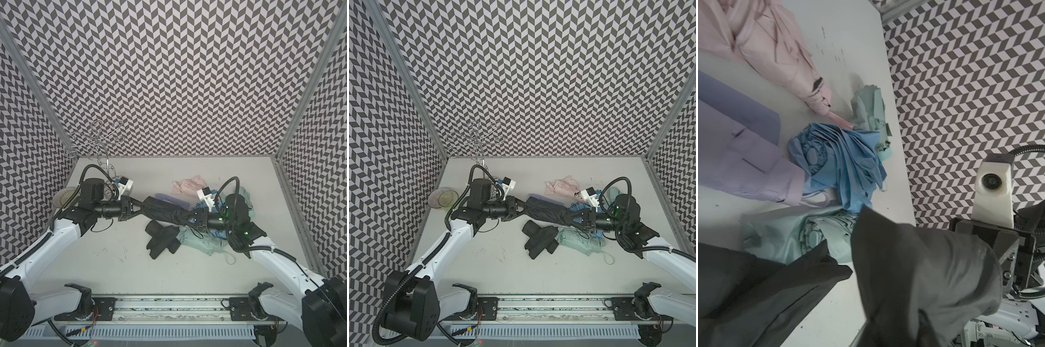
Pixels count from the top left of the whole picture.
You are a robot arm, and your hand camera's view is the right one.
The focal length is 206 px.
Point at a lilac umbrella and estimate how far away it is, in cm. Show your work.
Position in the image: (710, 157)
Edge pixels: (704, 186), (725, 115)
Apparent span = √((725 - 704)² + (186 - 115)²) = 74 px
Actual span ≈ 6.7 cm
Depth = focal length · actual span / apparent span = 206 · 6.7 / 74 = 18.7 cm
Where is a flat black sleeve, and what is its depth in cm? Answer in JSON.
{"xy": [772, 305], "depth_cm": 19.5}
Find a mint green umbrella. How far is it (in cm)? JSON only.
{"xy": [871, 109], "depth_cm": 46.8}
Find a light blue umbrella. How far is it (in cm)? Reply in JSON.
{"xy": [846, 160], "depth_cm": 32.7}
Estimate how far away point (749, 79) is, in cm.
26.7
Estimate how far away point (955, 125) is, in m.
0.707
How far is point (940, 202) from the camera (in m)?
0.794
